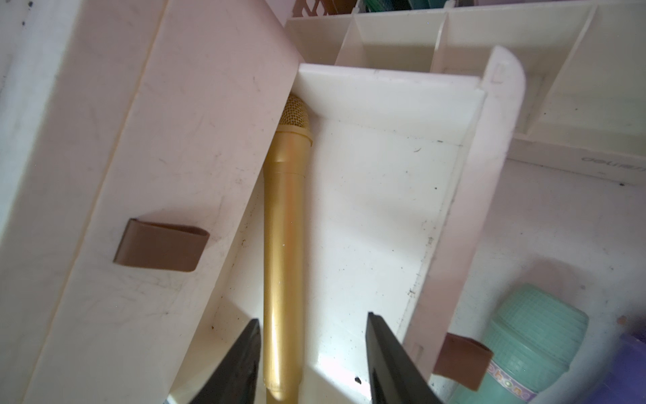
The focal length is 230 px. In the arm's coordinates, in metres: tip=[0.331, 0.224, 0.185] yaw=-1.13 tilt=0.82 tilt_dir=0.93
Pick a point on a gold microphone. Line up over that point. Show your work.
Gold microphone: at (286, 162)
Where the gripper would land: (367, 299)
Offset right in the image ≈ -0.050 m
Offset up in the image ≈ 0.099 m
Image right, in the arm's axes = (cos(yaw), sin(yaw)) = (cos(-1.13), sin(-1.13)) = (0.427, -0.904)
Image up, in the arm's axes = (-sin(yaw), cos(yaw)) = (0.904, 0.427)
Move = offset right × image right + offset up × image up = -0.050 × (0.427, -0.904) + 0.099 × (0.904, 0.427) = (0.068, 0.087) m
New position = tip + move = (0.331, 0.224) + (0.068, 0.087) = (0.399, 0.311) m
Length of the move = √(0.068² + 0.087²) = 0.110 m
Lined up already (within 0.02 m)? 0.110 ≥ 0.02, so no
